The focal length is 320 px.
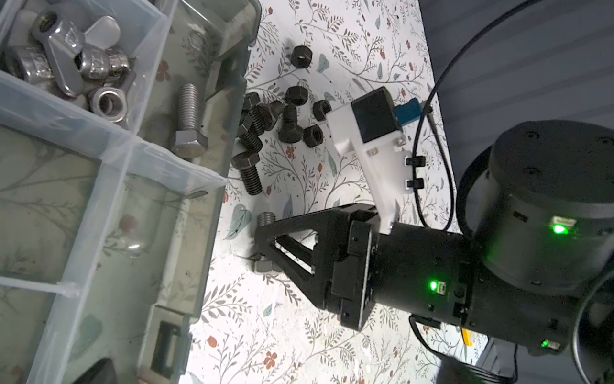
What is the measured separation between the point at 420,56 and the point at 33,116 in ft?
2.13

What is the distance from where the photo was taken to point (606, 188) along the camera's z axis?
0.14m

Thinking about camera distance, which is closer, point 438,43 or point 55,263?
point 55,263

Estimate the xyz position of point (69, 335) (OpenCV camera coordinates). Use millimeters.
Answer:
(-99, 56, 125)

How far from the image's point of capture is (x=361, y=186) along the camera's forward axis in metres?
0.43

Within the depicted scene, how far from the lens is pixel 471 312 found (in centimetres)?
20.4

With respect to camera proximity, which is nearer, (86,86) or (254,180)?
(86,86)

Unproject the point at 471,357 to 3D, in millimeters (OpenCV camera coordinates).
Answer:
(295, 281, 617)

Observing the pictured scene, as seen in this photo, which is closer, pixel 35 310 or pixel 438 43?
pixel 35 310

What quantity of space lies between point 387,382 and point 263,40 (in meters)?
0.39

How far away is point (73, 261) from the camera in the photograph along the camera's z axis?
16.6 cm

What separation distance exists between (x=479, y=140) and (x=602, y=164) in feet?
1.97

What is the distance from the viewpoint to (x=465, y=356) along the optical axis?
594 millimetres

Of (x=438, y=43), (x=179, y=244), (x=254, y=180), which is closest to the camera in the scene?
(x=179, y=244)

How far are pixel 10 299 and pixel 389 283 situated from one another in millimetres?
218

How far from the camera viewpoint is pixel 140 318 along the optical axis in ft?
0.65

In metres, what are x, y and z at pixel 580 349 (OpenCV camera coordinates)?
(0.145, 0.078, 0.187)

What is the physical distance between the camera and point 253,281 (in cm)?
27.4

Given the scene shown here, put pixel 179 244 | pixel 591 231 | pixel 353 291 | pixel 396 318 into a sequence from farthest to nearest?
1. pixel 396 318
2. pixel 179 244
3. pixel 353 291
4. pixel 591 231

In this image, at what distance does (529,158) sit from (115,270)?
231mm

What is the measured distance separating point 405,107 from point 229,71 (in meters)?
0.13

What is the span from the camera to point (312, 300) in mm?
237

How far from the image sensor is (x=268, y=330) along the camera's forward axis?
27.8 centimetres
